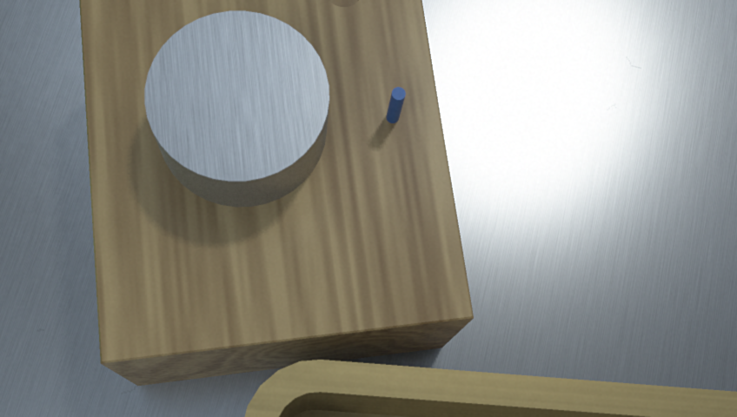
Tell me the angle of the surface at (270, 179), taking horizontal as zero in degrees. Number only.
89
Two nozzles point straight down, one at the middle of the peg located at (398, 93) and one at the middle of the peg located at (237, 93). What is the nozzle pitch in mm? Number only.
46
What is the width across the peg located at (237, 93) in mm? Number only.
51
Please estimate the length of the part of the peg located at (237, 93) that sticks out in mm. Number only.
26
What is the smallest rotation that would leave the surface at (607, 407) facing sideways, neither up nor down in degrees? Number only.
90
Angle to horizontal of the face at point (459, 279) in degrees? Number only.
0
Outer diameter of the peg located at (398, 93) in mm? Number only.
4
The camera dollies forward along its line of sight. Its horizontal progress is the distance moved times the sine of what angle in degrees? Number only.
16
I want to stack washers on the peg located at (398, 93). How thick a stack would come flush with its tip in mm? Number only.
19
